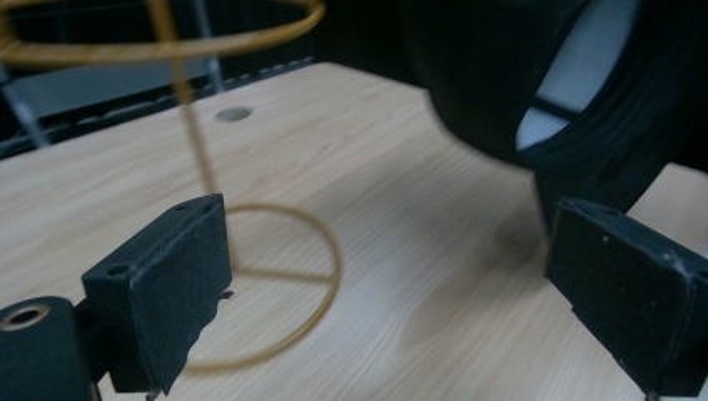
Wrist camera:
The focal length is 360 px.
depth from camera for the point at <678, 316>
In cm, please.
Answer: 6.0 cm.
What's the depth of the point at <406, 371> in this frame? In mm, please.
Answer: 211 mm.
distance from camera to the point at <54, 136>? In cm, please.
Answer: 171.7 cm.
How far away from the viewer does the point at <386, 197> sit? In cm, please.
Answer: 34.8 cm.
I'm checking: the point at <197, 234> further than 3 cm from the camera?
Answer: Yes.
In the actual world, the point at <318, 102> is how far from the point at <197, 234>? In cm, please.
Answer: 48.7 cm.
